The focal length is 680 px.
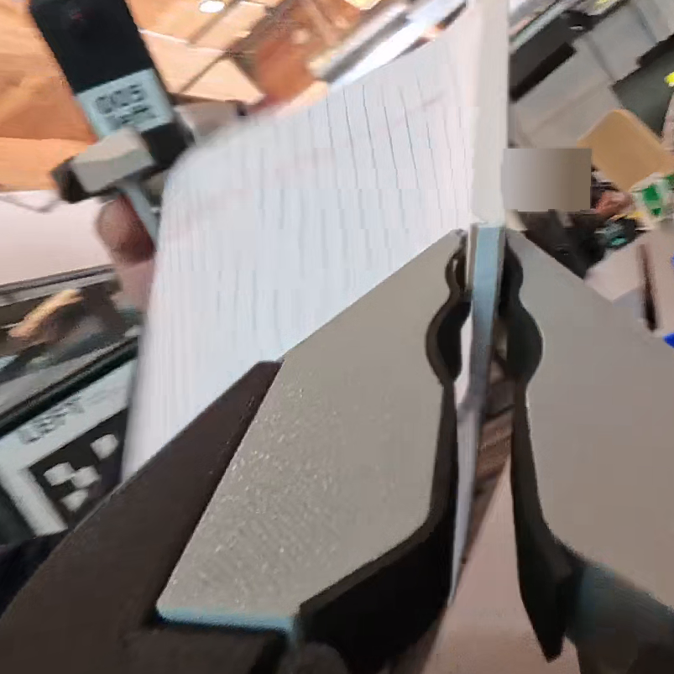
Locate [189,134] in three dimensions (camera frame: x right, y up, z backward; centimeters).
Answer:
(-5.1, 7.7, -27.1)

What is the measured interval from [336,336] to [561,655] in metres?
0.29

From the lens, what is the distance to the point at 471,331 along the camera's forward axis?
124 mm

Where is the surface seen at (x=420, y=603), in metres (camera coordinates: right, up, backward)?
(0.010, -0.028, -0.073)

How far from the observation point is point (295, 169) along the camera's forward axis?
0.23 meters

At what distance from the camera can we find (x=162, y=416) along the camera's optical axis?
0.24 m

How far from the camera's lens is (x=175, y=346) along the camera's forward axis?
245 mm

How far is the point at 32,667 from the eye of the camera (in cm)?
6.8

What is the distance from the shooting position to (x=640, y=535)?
0.07 m

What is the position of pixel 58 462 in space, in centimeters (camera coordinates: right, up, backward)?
(-31.0, -14.5, -90.6)

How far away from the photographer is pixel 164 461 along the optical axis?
87 millimetres

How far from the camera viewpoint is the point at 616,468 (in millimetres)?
74

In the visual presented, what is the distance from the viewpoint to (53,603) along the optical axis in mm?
73
